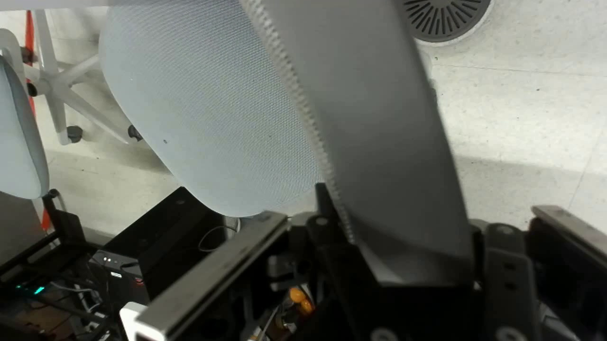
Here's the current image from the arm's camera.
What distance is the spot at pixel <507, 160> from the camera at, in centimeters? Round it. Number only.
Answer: 100
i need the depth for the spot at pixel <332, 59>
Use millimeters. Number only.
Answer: 107
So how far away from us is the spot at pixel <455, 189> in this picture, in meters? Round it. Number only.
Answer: 0.11
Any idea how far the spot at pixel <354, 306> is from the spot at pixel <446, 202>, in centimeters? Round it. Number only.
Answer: 5
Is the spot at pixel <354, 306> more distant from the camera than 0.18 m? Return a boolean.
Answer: False
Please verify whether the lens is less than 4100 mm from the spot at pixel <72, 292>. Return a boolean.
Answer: True
